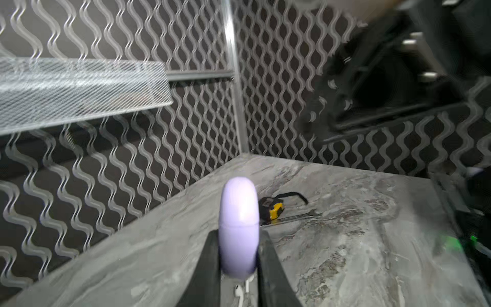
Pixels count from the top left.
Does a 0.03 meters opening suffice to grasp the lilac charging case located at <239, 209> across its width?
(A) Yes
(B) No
A

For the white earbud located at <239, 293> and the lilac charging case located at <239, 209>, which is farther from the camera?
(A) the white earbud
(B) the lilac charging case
A

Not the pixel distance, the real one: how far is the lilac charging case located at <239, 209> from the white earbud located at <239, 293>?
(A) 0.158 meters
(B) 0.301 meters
B

